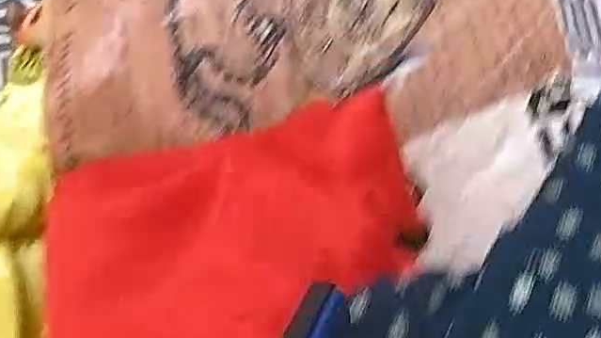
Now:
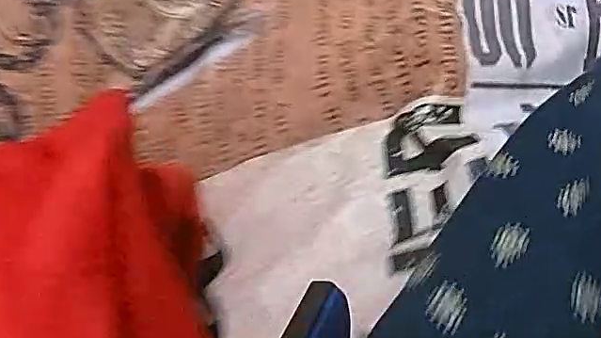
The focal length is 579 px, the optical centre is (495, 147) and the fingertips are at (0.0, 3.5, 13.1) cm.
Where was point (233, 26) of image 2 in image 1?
[408, 55]
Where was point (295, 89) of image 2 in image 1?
[465, 82]
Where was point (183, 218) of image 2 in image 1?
[399, 166]
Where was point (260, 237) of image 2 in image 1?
[450, 171]
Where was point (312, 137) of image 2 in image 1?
[480, 108]
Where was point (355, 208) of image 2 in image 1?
[513, 144]
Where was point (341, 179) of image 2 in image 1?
[502, 129]
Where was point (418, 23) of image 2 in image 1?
[537, 38]
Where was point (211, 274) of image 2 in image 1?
[418, 198]
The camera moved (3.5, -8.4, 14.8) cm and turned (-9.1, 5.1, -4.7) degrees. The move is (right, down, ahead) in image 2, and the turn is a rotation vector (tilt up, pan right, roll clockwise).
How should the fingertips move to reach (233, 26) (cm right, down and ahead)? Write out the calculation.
In image 1: (408, 55)
Lens distortion: too large to triangulate
Depth by eye ≈ 25.6 cm
Right of the camera ≈ -12.7 cm
Down from the camera ≈ -5.8 cm
From the fingertips = (right, down, depth) − fingertips = (-12.7, -5.8, 25.6) − (0.0, 3.5, 13.1) = (-12.7, -9.3, 12.5) cm
Between the fingers? no
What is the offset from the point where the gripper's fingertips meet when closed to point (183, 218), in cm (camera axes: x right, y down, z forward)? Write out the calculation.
In image 1: (399, 166)
Lens distortion: too large to triangulate
Depth by eye ≈ 21.0 cm
Right of the camera ≈ -12.7 cm
Down from the camera ≈ 2.9 cm
From the fingertips = (right, down, depth) − fingertips = (-12.7, 2.9, 21.0) − (0.0, 3.5, 13.1) = (-12.7, -0.6, 7.9) cm
Between the fingers? no
